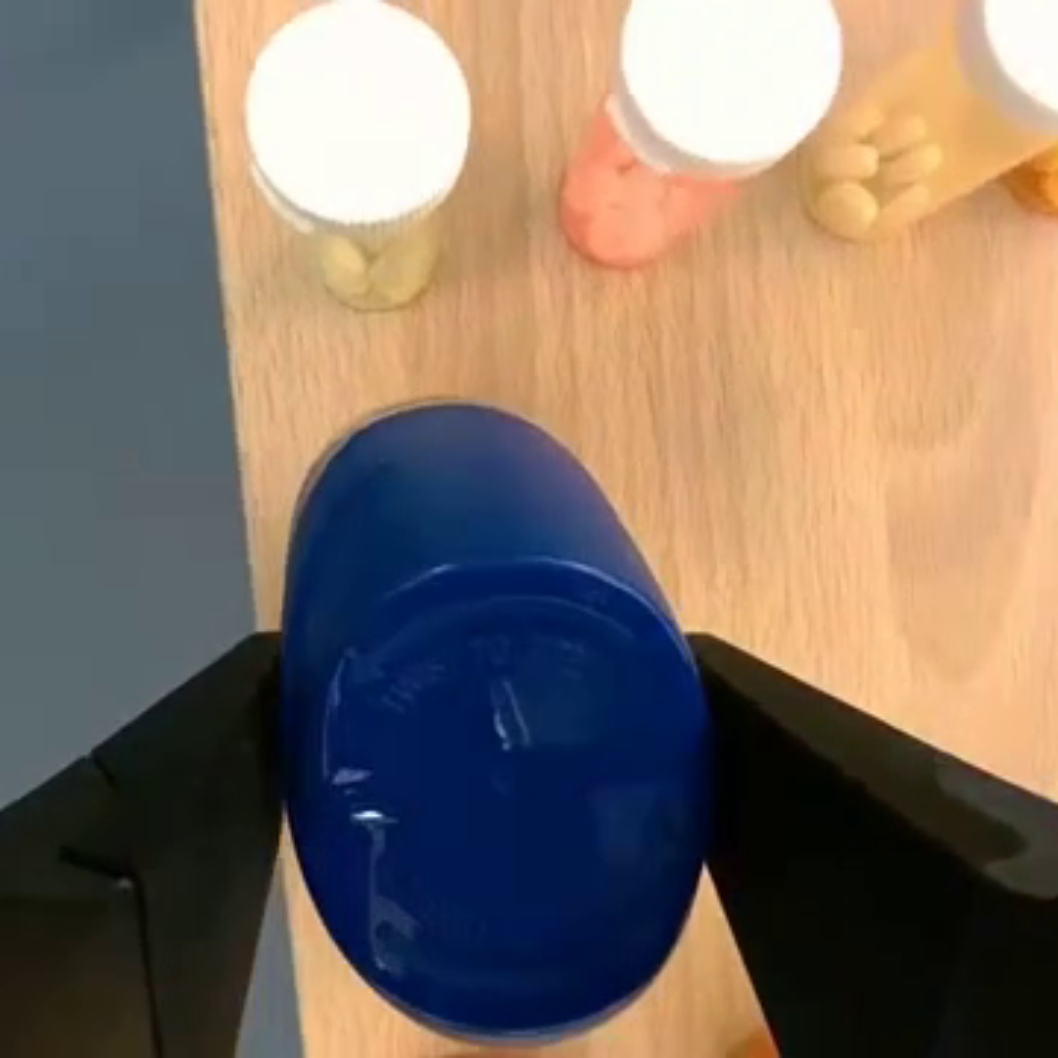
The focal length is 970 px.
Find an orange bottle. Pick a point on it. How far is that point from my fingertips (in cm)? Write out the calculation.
Where the fingertips would meet: pixel (508, 691), depth ≈ 10.9 cm
Orange bottle: pixel (718, 101), depth ≈ 11.2 cm
Ahead = object depth − fingertip depth = 11.2 − 10.9 = 0.3 cm
Right of the fingertips ≈ 2.5 cm
Down from the fingertips ≈ -6.8 cm
Total distance = √(ahead² + right² + down²) = √(0.3² + 2.5² + (-6.8)²) = 7.3 cm
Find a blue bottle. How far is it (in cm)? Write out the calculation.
Position in the image: (495, 715)
Opposite edges: (283, 724), (706, 724)
Apparent size = 706 − 283 = 423 px
True size ≈ 3.8 cm
Depth = focal length × true size / apparent size = 970 × 3.8 / 423 = 8.7 cm
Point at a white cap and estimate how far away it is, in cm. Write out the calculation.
Position in the image: (357, 101)
Opposite edges: (248, 113), (468, 113)
Apparent size = 468 − 248 = 220 px
True size ≈ 2.6 cm
Depth = focal length × true size / apparent size = 970 × 2.6 / 220 = 11.5 cm
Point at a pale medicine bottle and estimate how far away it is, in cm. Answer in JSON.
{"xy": [1038, 72], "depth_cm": 11.2}
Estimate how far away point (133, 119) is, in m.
0.318
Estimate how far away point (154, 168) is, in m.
0.318
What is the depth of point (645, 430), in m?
0.175
